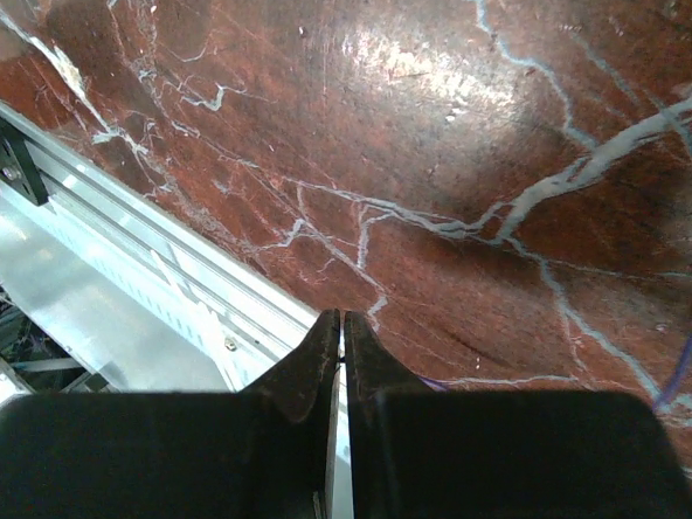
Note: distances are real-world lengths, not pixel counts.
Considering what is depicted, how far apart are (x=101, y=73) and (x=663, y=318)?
0.795 feet

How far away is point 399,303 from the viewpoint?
0.593 ft

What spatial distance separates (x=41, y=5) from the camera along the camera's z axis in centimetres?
21.0

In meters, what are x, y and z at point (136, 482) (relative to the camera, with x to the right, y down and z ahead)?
(-0.014, 0.015, 0.030)

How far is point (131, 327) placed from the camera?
0.432m

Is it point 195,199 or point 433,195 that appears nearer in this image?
point 433,195

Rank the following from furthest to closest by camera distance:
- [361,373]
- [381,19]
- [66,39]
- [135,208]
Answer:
[135,208] > [66,39] > [381,19] > [361,373]

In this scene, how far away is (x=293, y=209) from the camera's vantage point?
0.186m

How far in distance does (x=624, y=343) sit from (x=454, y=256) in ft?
0.180

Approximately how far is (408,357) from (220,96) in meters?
0.130

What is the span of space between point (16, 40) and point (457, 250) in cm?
26.0

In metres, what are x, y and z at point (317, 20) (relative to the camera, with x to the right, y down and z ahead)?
(-0.008, -0.068, 0.129)

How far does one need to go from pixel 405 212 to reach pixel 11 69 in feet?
0.879

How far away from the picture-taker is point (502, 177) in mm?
123

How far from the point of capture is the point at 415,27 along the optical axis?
114 millimetres

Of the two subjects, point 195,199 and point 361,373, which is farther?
point 195,199

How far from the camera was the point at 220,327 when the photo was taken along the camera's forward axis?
29.9cm

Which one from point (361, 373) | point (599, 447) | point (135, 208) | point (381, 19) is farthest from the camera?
point (135, 208)

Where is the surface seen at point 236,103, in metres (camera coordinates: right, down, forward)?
(-0.041, -0.058, 0.170)

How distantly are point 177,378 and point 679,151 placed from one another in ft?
1.452

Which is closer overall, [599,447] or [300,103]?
[599,447]

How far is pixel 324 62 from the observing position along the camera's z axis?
136mm

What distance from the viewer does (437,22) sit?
110 millimetres
